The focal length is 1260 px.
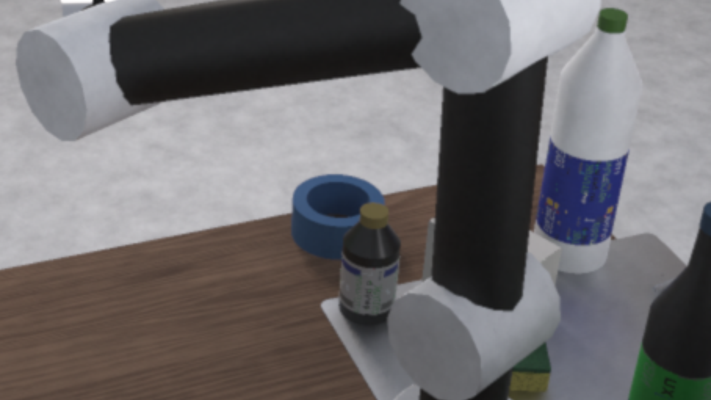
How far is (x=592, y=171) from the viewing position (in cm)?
140.8

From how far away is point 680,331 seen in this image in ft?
3.641

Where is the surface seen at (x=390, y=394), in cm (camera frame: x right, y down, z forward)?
(3.5, 19.8, 129.9)

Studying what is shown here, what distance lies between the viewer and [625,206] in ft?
9.028

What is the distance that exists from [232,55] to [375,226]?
0.347 metres

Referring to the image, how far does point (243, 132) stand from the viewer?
290.6 centimetres

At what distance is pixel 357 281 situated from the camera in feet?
4.446

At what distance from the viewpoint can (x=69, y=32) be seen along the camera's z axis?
1.082 metres

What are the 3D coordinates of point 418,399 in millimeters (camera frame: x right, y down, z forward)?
(60, 189, 1215)

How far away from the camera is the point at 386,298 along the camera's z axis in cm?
137.3

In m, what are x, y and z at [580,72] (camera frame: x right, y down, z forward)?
(0.240, -0.136, 1.366)

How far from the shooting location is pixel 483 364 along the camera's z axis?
3.538 ft

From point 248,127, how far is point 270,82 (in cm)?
188.0

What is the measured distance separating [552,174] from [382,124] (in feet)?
5.076

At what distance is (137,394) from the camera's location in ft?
4.184
